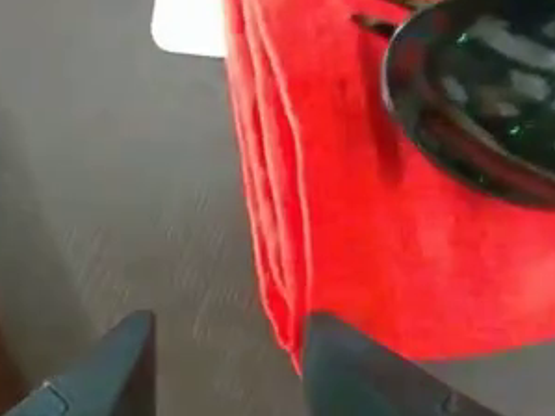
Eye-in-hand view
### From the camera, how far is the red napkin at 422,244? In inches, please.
Roughly 5.0 inches.

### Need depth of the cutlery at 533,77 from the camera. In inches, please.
Roughly 5.0 inches.

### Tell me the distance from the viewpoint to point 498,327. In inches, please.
Roughly 5.0 inches.

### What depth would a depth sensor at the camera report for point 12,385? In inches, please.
Roughly 5.0 inches.

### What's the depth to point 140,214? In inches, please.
Roughly 5.3 inches.

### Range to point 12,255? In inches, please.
Roughly 5.2 inches.

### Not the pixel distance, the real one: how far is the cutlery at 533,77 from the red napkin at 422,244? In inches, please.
Roughly 1.5 inches.

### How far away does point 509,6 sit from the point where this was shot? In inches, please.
Roughly 5.0 inches.

